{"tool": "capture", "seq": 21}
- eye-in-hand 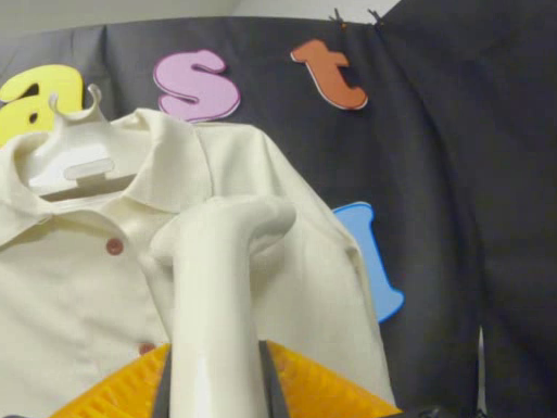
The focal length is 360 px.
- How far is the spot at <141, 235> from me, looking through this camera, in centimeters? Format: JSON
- {"value_cm": 26.4}
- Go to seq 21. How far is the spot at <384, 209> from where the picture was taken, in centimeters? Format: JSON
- {"value_cm": 79.4}
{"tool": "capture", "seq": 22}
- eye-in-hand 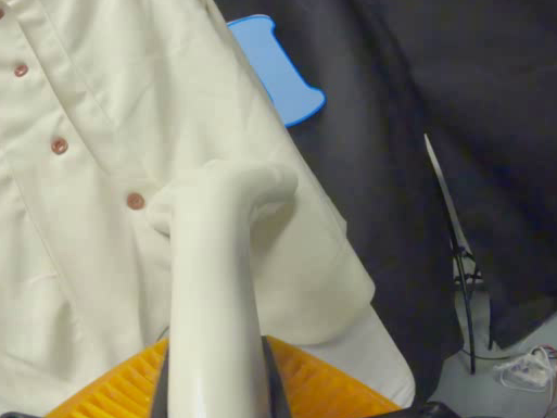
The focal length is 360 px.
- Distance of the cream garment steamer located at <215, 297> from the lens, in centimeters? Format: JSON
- {"value_cm": 12.9}
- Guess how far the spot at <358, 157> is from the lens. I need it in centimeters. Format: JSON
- {"value_cm": 74.7}
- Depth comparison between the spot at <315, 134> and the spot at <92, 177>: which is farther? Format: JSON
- {"value": "spot at <315, 134>"}
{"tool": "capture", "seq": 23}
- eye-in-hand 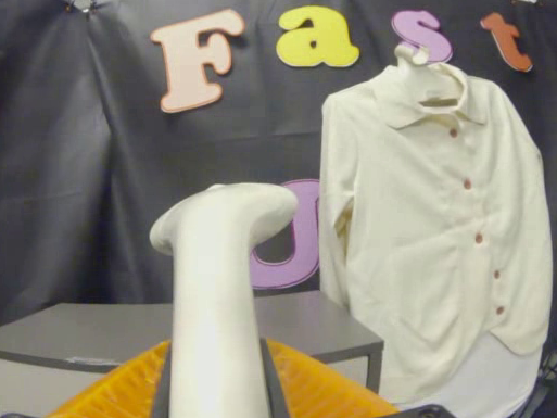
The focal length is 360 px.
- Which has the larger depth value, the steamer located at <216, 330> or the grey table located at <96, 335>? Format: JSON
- {"value": "grey table"}
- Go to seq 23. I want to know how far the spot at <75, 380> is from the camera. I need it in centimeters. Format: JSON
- {"value_cm": 30.4}
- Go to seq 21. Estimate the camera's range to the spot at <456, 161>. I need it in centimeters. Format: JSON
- {"value_cm": 92.3}
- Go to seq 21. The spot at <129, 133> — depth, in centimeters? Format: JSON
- {"value_cm": 32.5}
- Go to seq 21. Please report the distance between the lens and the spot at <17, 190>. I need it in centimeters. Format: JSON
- {"value_cm": 22.8}
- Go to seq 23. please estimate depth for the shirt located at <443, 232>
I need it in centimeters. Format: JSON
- {"value_cm": 50.5}
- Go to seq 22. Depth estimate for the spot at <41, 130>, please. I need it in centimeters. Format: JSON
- {"value_cm": 23.0}
